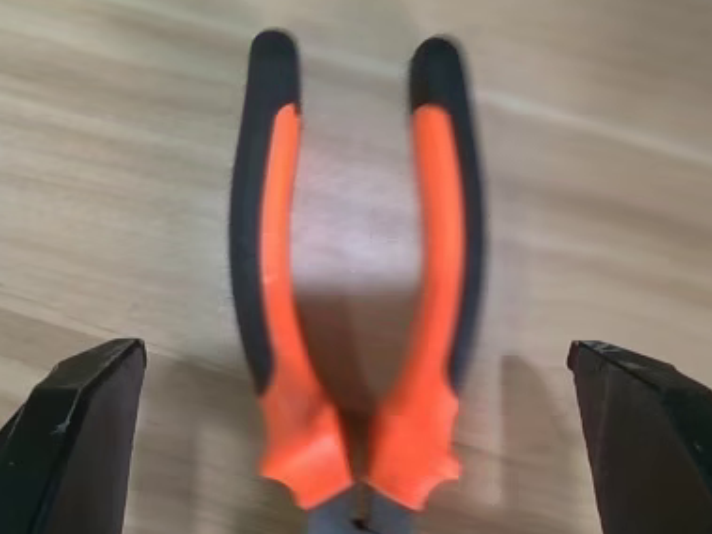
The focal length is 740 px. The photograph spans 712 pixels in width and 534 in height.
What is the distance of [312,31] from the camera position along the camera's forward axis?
0.594ft

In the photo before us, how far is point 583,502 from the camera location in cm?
17.2

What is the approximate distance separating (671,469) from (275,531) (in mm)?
102

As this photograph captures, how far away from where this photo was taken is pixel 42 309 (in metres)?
0.174

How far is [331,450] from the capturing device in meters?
0.154

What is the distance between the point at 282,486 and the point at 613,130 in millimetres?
113

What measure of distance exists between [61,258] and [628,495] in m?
0.134

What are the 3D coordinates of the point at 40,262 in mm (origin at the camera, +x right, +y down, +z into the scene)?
(-76, -1, 175)

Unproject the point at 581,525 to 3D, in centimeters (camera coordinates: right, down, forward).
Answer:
(5.2, 5.9, 17.1)

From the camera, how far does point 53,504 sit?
0.079 m

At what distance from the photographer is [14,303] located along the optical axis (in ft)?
0.572

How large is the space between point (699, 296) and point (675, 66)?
5.4cm

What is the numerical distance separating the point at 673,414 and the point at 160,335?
0.116 m

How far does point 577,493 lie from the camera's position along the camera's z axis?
0.564 ft

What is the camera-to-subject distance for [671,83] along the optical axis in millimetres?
181

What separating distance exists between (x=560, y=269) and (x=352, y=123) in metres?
0.059

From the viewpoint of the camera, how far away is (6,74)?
0.180m

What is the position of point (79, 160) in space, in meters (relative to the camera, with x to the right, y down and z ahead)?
(-0.067, -0.026, 0.178)
